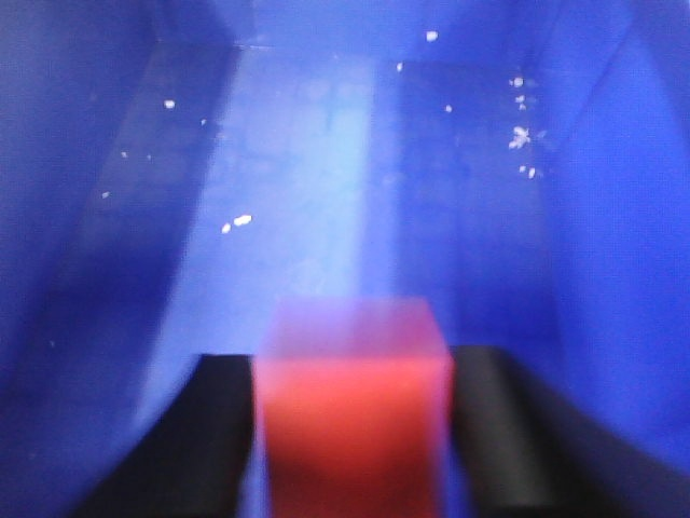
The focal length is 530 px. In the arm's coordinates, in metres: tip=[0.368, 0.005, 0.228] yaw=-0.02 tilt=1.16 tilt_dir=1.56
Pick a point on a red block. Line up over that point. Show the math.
Red block: pixel (353, 414)
Spot straight below the gripper: (345, 374)
Error right in the picture: about 0.000 m
Error up in the picture: about -0.019 m
Picture right, in the arm's axes = (cos(yaw), sin(yaw)) = (cos(-0.02), sin(-0.02)) = (1.000, -0.020)
Picture up, in the arm's axes = (-sin(yaw), cos(yaw)) = (0.020, 1.000)
Move = error right * picture right + error up * picture up = 0.000 * (1.000, -0.020) + (-0.019) * (0.020, 1.000) = (0.000, -0.019) m
Target = tip + move = (0.368, 0.005) + (0.000, -0.019) = (0.368, -0.014) m
Length of the move = sqrt(0.000^2 + (-0.019)^2) = 0.019 m
Already lined up (within 0.02 m)? 0.019 < 0.02, so yes
